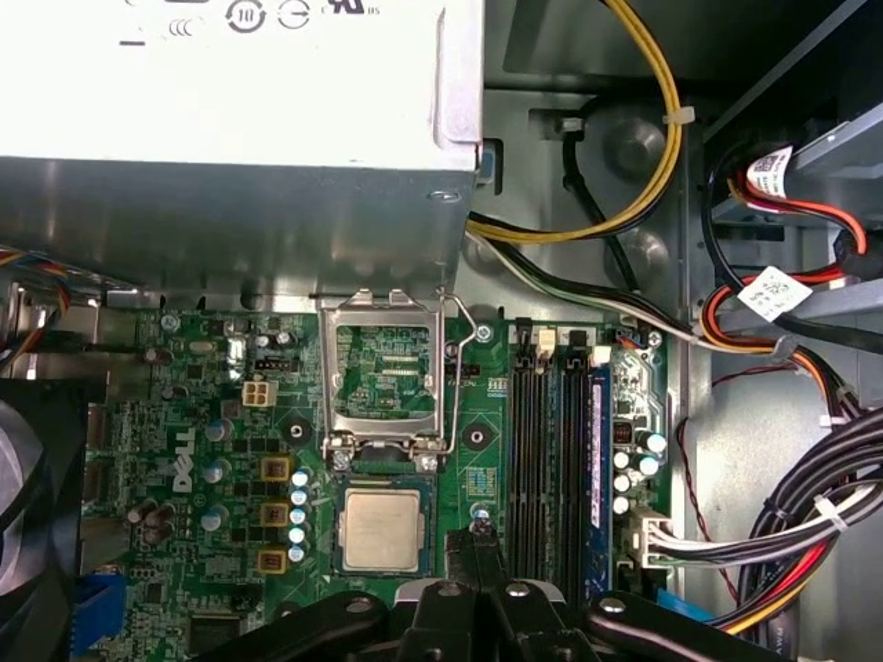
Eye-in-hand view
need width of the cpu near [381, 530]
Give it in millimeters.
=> about 32 mm
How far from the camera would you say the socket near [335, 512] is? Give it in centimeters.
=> about 22.2 cm
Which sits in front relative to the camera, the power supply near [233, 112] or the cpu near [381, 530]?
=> the power supply
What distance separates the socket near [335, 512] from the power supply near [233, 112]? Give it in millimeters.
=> about 169 mm
